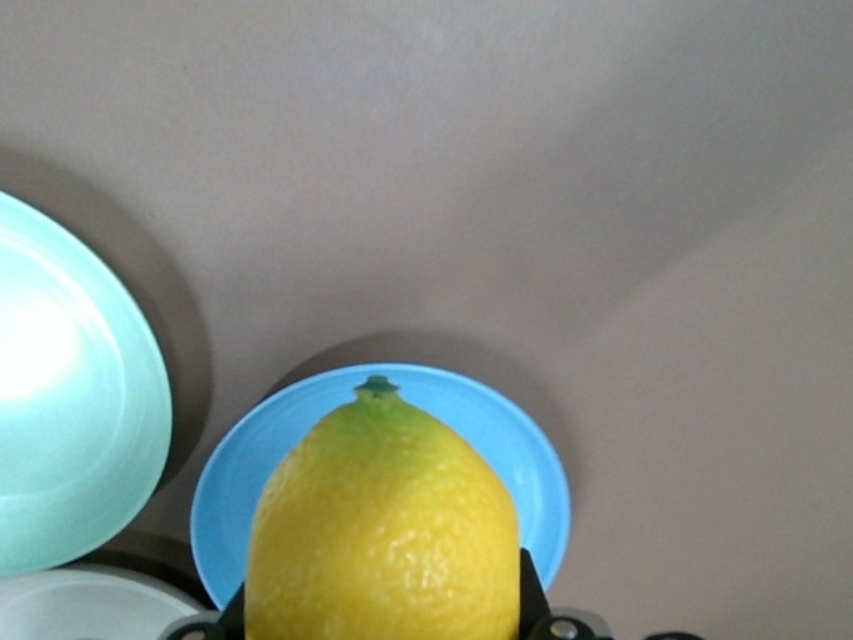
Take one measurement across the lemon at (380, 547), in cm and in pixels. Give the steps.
Actual span: about 5.7 cm
Endpoints: (250, 547), (517, 547)
Span in pixels = 517 - 250 = 267 px
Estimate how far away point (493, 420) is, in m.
0.297
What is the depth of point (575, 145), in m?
0.265
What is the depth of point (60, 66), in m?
0.235
